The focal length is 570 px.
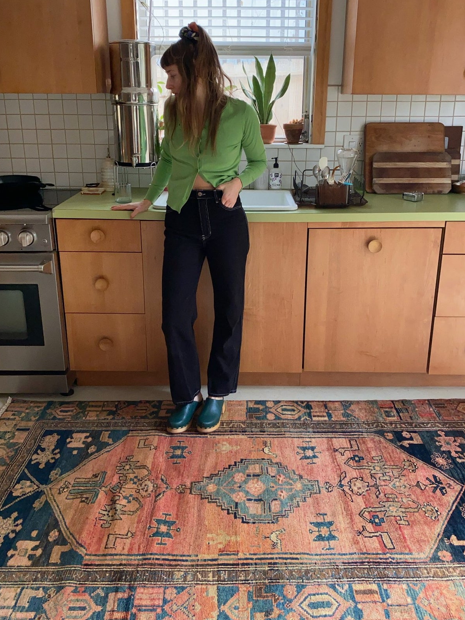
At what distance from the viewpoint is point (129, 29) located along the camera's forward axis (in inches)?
103

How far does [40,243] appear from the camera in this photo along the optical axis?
2369 mm

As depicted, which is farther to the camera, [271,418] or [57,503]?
[271,418]

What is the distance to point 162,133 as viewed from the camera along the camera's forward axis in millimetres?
2968

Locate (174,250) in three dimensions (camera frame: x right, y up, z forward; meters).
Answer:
(-0.22, 0.23, 2.15)

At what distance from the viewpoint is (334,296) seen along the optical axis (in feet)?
8.08

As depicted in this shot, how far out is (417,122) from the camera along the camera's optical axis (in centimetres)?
276

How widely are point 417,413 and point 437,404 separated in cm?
14

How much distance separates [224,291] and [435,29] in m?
1.43

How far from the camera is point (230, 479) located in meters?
2.07

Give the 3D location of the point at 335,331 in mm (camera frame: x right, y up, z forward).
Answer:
(460, -96, 2530)

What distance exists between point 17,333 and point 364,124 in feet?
6.31

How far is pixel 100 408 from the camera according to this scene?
2528 mm

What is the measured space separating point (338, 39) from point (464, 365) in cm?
163

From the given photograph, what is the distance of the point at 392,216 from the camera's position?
2.32 m

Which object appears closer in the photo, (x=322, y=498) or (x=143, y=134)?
(x=322, y=498)

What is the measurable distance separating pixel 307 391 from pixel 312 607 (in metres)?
1.17

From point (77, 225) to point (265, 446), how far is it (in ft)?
3.90

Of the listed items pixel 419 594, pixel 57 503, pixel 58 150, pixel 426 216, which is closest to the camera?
pixel 419 594

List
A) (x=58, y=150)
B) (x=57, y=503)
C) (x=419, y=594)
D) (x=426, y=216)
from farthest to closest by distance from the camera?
(x=58, y=150) > (x=426, y=216) > (x=57, y=503) > (x=419, y=594)

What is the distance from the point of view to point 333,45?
2640 millimetres

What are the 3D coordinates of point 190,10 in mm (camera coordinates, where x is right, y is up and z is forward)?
(-197, 1415, 2625)

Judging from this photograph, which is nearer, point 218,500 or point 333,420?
point 218,500
